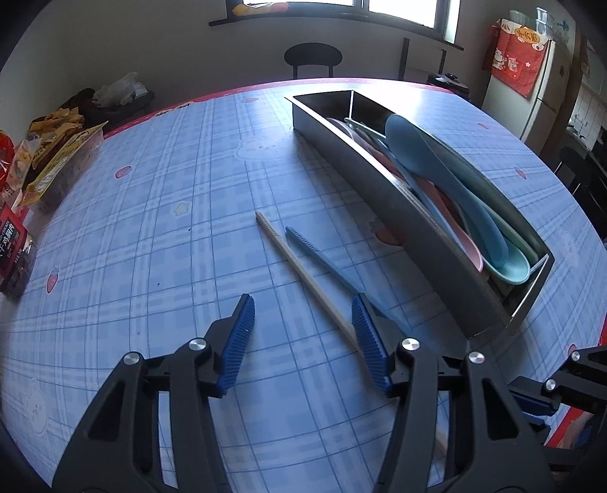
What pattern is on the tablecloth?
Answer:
A plaid check
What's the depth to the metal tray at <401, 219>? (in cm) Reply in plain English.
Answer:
Approximately 13.9 cm.
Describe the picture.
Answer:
A black gripper reaches over a table with a blue checked cloth, where two chopsticks lie beside a grey tray of spoons, with chairs and a fridge in the background.
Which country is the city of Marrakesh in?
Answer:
Marrakesh is in Morocco.
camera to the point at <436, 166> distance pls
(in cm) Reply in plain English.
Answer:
Approximately 14.7 cm.
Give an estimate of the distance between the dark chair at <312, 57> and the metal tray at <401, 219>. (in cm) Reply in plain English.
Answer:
roughly 99.2 cm
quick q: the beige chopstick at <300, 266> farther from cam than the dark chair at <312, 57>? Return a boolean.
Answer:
False
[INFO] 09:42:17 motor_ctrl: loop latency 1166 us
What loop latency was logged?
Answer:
1166 us
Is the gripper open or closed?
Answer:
Open
